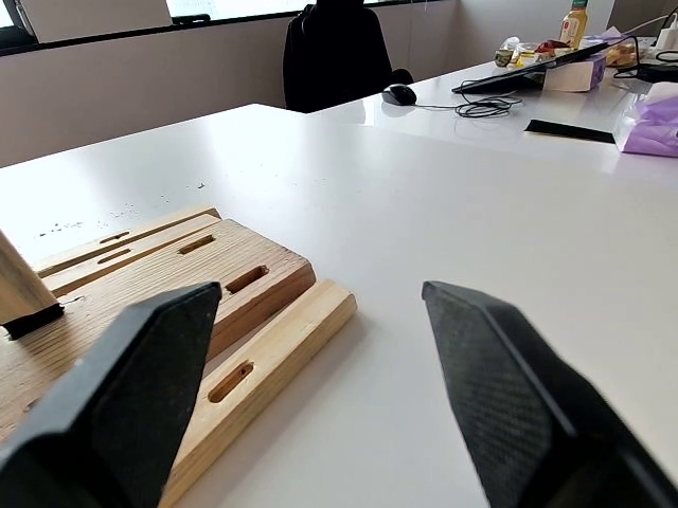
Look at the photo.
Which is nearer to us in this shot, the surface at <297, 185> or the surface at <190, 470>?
surface at <190, 470>

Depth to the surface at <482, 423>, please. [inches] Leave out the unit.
2.8

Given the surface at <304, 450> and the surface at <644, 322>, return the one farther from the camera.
surface at <644, 322>

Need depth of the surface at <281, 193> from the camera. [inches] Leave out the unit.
17.4

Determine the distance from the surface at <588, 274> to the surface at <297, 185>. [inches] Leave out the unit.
13.6

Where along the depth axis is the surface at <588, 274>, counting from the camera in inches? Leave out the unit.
10.2

